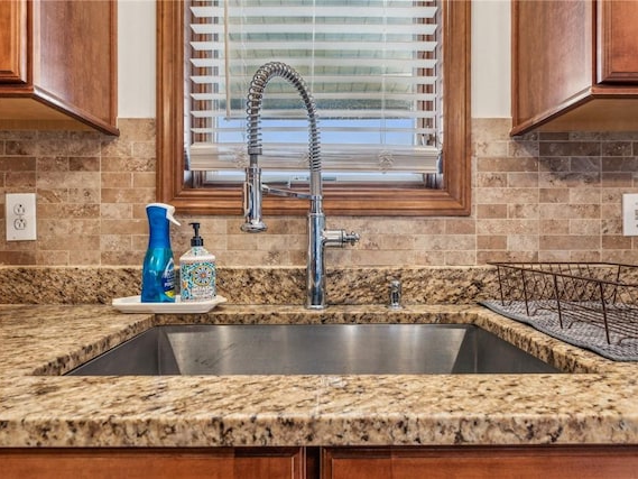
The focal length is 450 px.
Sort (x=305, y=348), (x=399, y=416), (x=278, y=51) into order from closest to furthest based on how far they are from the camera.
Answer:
(x=399, y=416) → (x=305, y=348) → (x=278, y=51)

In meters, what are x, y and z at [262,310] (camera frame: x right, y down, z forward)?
(-0.14, 0.17, 1.09)

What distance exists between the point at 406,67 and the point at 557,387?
997mm

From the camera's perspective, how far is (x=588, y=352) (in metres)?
0.68

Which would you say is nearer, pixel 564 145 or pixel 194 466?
pixel 194 466

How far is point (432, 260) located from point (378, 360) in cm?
32

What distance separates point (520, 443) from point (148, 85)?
119cm

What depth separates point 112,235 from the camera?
47.0 inches

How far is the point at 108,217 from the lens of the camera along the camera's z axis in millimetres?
1196

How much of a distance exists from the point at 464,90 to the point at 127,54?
3.02 ft

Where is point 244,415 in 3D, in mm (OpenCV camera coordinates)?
(-77, 183, 463)

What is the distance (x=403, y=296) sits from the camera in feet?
3.81

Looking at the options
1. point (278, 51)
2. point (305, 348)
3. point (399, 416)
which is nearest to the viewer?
point (399, 416)

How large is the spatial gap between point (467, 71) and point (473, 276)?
1.81ft

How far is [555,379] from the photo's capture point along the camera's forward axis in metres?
0.56

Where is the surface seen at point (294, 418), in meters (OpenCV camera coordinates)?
(-0.03, 0.19, 0.46)

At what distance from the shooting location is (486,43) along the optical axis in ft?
4.00

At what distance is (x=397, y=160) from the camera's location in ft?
4.09

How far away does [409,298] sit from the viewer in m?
1.16

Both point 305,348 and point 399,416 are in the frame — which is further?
point 305,348

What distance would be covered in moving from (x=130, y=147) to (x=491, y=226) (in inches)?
39.2

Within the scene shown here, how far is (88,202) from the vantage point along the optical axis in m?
1.19

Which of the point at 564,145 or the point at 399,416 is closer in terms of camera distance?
the point at 399,416
